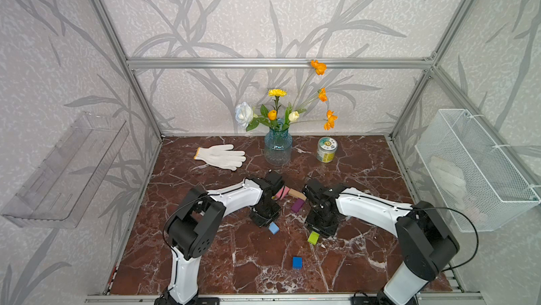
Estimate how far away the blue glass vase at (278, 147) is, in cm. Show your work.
Endpoints: (264, 147), (291, 147)
Real size ≈ 11.4 cm
Apparent size = 291 - 264 = 27 px
Focal length ≈ 250 px
Distance from the camera = focal length · real size / apparent size = 250 · 11.4 / 27 = 105.6 cm
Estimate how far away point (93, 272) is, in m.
0.817
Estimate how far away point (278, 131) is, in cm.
102.3
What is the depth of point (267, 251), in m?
0.870
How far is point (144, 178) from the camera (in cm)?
113.3
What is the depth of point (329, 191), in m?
0.681
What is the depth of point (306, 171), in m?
1.100
